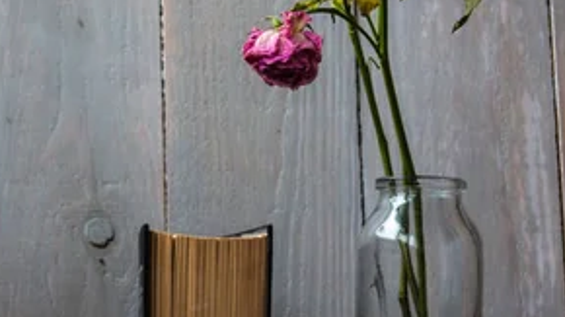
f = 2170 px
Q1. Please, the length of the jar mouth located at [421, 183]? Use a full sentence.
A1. The true length of the jar mouth located at [421, 183], not its pixel size, is 1.7 inches.

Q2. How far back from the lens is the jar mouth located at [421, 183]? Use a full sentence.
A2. The distance between the lens and the jar mouth located at [421, 183] is 40.9 inches.

